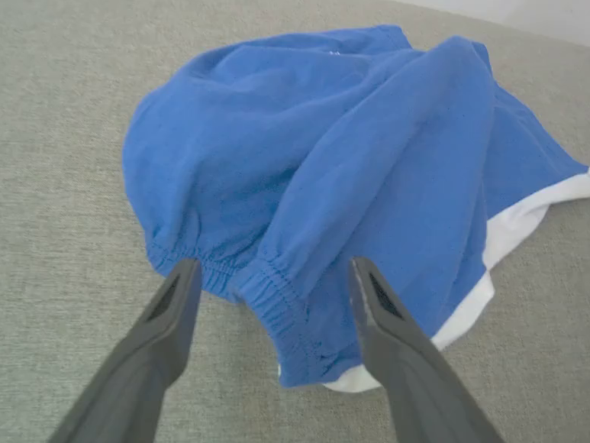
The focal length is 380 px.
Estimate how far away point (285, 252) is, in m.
0.152
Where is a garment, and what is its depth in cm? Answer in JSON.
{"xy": [330, 146], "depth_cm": 17.5}
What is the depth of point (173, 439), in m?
0.162
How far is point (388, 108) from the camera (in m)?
0.197
